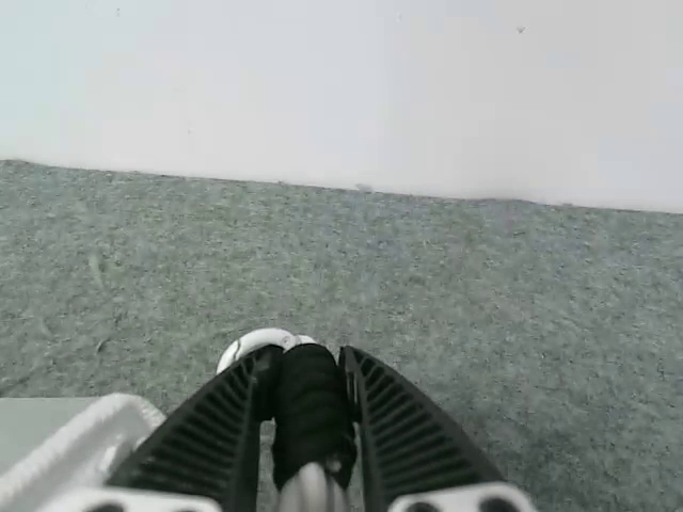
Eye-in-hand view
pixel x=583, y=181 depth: 43 cm
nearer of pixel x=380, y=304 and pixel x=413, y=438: pixel x=413, y=438
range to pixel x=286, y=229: 43 cm
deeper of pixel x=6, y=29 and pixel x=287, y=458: pixel x=6, y=29
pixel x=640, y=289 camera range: 37 cm
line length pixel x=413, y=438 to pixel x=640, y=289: 35 cm
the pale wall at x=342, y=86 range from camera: 38 cm
